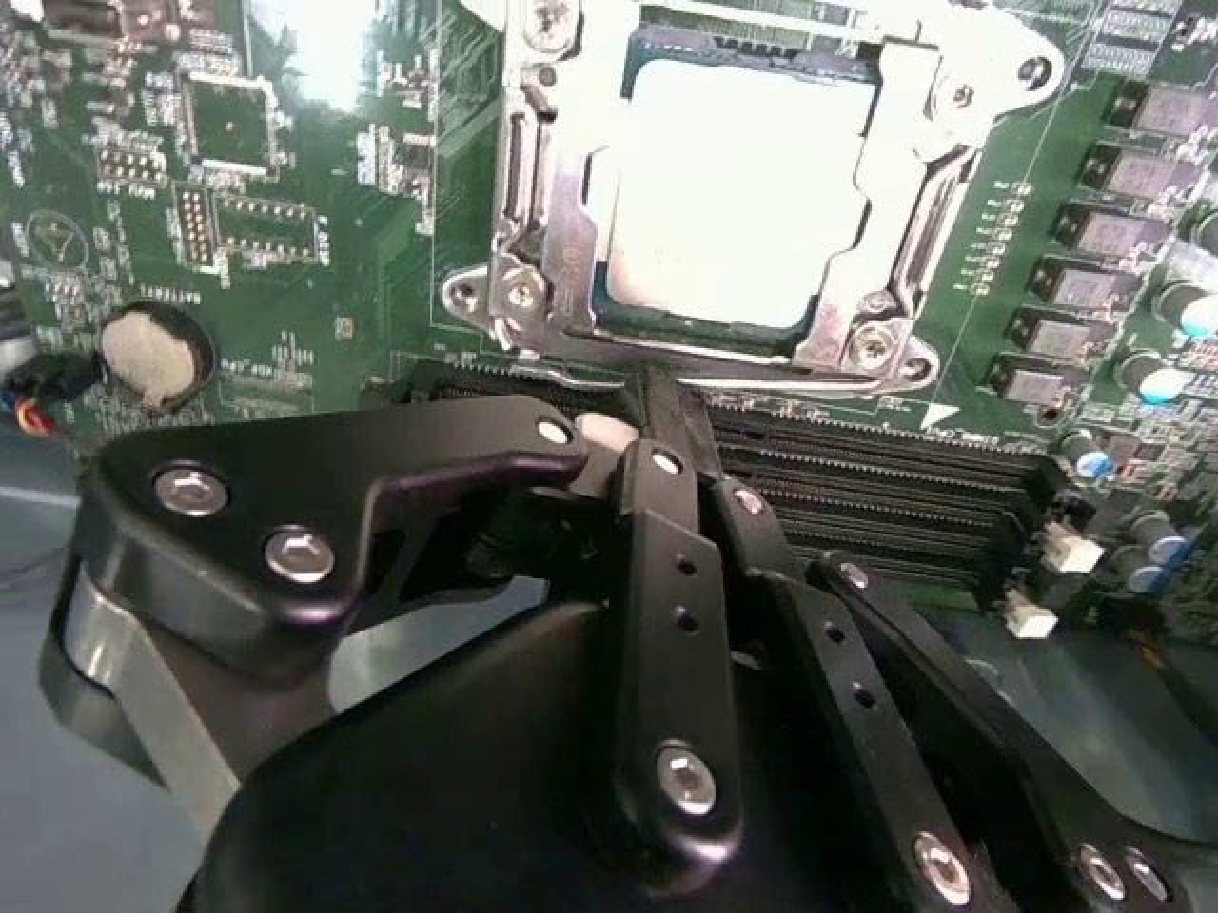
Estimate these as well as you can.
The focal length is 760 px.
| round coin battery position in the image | (157,356) |
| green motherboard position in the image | (288,212) |
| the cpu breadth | 44 millimeters |
